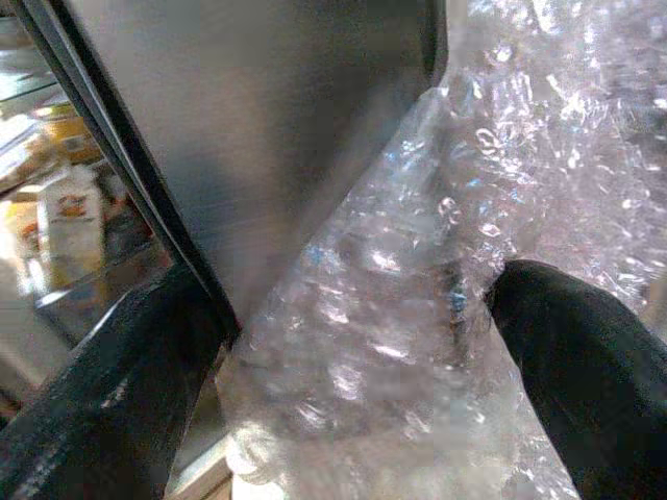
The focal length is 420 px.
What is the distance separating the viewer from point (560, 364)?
72 mm

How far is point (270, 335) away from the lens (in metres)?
0.091

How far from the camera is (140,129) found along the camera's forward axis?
0.215 ft

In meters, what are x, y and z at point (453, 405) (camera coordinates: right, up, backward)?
(0.028, -0.038, -0.099)

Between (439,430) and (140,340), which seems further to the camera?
(439,430)

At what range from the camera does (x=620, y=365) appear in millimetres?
66

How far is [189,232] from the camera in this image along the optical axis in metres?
0.077

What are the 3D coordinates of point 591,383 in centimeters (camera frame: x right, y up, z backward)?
(4.0, -2.2, -6.5)

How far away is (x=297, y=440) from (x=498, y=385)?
4.9cm

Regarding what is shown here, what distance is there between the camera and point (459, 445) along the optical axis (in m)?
0.098

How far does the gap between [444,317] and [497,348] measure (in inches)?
0.96

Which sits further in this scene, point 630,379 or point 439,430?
point 439,430

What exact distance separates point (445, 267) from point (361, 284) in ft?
0.072

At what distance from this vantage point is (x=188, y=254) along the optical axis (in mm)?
74

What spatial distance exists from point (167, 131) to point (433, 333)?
0.217ft

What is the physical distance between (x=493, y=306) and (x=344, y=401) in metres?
0.040

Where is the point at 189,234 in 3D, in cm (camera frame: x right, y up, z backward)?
(-2.5, 0.2, -7.5)

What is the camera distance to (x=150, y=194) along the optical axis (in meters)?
0.066

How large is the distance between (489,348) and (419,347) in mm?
16

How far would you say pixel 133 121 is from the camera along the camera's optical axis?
0.212ft
